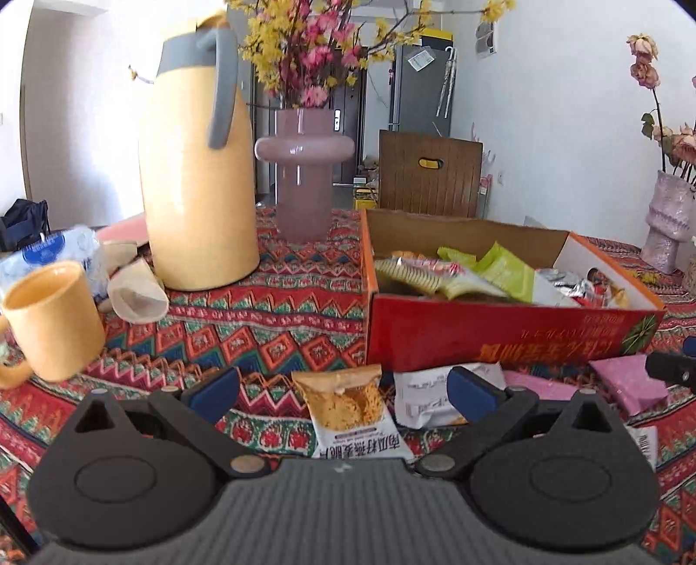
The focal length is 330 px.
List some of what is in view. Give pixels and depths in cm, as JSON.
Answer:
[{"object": "patterned red tablecloth", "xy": [261, 321], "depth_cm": 30.3}, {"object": "orange-and-white crisp packet", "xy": [350, 412], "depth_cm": 19.8}]

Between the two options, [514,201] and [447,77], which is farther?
[447,77]

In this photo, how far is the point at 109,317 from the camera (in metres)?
0.288

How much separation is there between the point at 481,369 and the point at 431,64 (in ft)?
10.400

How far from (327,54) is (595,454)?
0.414 metres

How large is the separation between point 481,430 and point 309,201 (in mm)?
443

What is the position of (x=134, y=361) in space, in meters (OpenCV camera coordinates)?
(-0.184, 0.063, 0.237)

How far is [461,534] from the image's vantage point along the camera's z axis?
0.127 feet

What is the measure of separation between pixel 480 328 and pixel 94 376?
32.0cm

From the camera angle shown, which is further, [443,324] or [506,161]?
[506,161]

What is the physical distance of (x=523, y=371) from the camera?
24.9 cm

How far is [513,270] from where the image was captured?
1.025 ft

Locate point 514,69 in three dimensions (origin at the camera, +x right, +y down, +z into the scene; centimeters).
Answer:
(101.0, -130.8, 140.5)

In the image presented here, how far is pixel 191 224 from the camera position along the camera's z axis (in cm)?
31.2

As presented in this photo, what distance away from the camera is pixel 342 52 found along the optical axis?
35.3 cm

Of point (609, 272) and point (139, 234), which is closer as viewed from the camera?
point (609, 272)

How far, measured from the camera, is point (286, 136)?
1.395 ft

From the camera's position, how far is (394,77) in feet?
8.508
